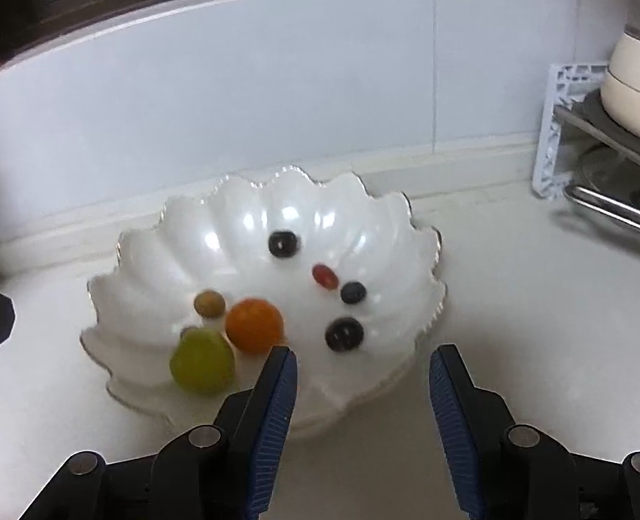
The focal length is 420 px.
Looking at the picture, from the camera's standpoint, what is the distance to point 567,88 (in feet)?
1.156

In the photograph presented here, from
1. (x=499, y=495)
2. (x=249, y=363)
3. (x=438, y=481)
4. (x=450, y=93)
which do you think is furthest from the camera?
(x=450, y=93)

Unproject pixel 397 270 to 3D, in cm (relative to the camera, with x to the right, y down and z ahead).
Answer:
(6.2, 0.9, 33.6)

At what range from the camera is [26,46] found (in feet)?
1.197

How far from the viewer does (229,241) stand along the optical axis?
0.414m

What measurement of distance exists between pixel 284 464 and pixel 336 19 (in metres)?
0.379

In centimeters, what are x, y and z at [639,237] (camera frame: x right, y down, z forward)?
(35.9, -2.2, 37.8)

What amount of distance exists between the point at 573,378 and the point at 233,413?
28.4 centimetres

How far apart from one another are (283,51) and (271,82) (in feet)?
0.110

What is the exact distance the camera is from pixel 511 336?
1.027ft

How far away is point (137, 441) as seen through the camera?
0.280 meters

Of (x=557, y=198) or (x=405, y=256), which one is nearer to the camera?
(x=405, y=256)

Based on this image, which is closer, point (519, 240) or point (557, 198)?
point (519, 240)

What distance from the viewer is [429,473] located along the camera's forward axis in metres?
0.240

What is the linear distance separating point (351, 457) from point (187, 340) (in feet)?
0.446

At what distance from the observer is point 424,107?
426mm

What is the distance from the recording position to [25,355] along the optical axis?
1.166 ft

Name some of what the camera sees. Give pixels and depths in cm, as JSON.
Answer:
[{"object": "counter", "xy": [563, 320], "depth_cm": 31.5}]
